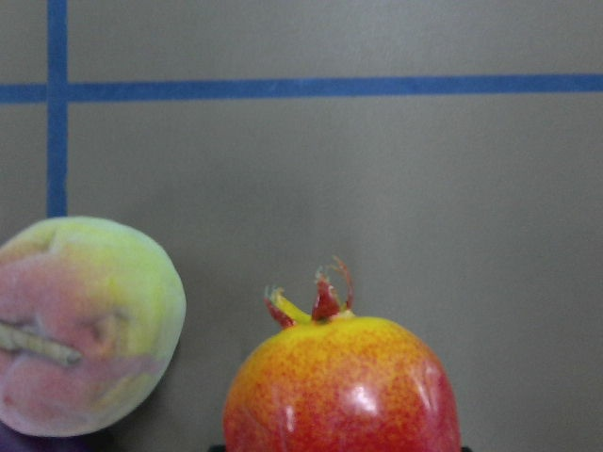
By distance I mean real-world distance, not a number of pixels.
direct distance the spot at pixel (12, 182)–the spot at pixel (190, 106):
9 cm
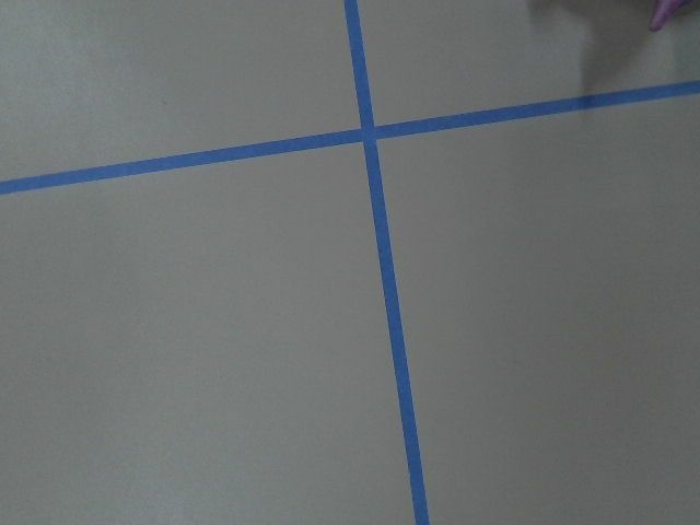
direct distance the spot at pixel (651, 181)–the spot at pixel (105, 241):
42 cm
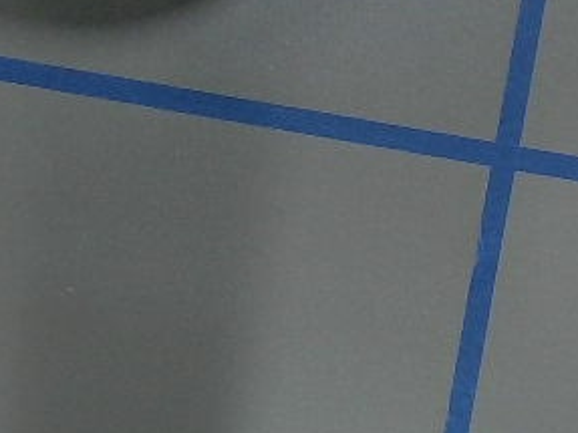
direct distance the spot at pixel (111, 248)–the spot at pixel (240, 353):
7 cm
